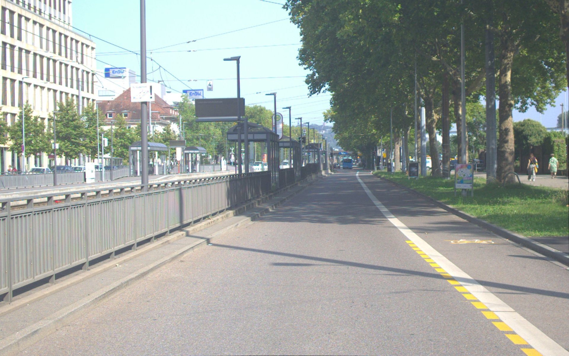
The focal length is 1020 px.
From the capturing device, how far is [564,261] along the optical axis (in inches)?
640

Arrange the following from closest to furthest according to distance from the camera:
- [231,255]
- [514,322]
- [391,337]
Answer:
1. [391,337]
2. [514,322]
3. [231,255]

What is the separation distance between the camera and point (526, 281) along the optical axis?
13901mm

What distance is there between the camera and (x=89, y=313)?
984cm

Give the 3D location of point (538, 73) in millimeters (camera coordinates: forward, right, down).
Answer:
(63362, 15964, -6280)

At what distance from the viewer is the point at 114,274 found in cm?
1278

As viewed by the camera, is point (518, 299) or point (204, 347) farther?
point (518, 299)

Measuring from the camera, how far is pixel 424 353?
28.1 ft

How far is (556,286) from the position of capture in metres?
13.4

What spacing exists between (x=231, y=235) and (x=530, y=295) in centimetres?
946

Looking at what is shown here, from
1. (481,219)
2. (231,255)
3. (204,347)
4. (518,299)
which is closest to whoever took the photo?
(204,347)

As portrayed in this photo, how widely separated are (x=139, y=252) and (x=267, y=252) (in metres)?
3.02

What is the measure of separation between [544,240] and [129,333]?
1194 cm

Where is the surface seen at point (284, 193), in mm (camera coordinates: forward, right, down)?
(44006, 67, 834)

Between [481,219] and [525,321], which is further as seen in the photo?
[481,219]

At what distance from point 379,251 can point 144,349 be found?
10.2m

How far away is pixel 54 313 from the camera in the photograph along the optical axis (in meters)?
9.74

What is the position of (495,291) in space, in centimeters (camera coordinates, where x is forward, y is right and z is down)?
(1278, 268, 146)

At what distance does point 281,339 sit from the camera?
905 centimetres

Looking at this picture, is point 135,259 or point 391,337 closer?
point 391,337

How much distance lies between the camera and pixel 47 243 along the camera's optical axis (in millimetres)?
10480

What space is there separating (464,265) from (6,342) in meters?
9.33

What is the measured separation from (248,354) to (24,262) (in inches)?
105
